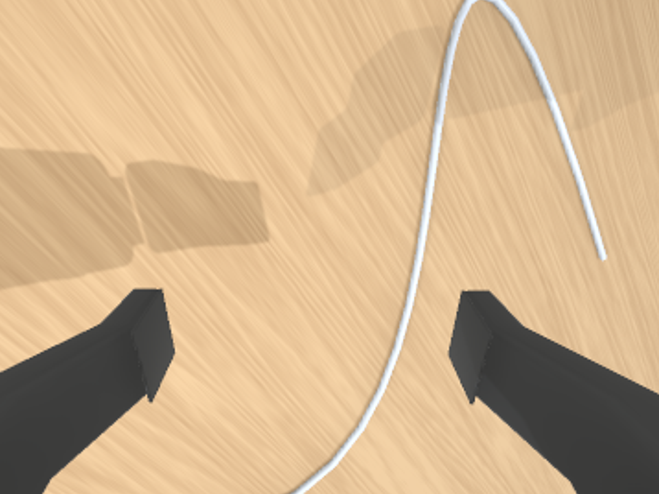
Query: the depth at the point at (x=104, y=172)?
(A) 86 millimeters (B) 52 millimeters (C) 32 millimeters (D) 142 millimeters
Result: D
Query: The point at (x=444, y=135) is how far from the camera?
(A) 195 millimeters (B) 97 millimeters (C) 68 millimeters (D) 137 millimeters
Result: A
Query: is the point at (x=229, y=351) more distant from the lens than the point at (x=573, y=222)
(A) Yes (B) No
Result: B
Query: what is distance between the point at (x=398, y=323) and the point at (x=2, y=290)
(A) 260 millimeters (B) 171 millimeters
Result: B
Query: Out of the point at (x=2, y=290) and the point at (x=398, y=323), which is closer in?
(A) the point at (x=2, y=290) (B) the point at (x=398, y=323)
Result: A
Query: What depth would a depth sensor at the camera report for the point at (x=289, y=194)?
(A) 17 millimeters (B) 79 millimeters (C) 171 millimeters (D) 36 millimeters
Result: C
